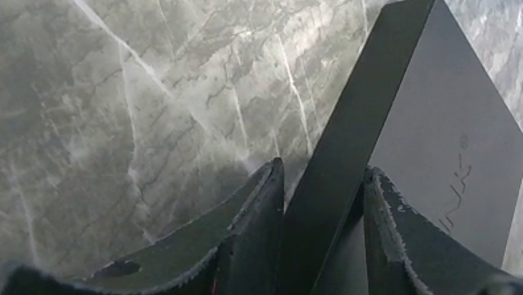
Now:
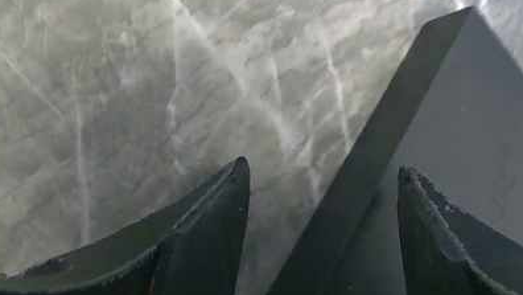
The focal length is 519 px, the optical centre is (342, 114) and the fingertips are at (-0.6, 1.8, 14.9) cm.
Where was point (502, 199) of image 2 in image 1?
[460, 188]
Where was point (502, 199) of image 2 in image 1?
[460, 188]
